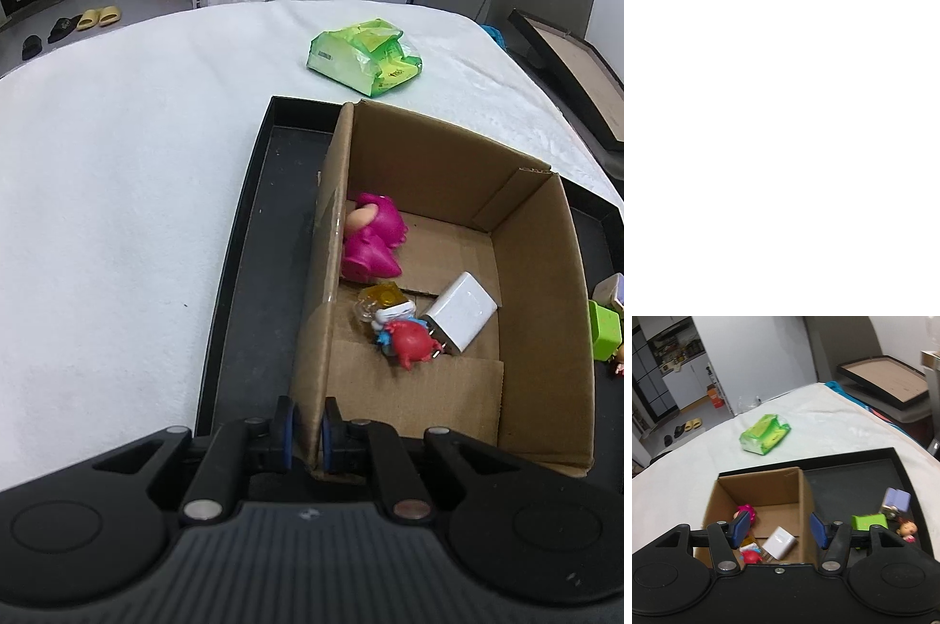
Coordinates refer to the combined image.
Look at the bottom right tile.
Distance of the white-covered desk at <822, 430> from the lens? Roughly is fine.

approx. 475 millimeters

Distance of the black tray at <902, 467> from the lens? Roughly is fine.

approx. 289 millimeters

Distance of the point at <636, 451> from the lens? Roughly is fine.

approx. 1281 millimeters

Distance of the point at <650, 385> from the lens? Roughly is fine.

approx. 2054 millimeters

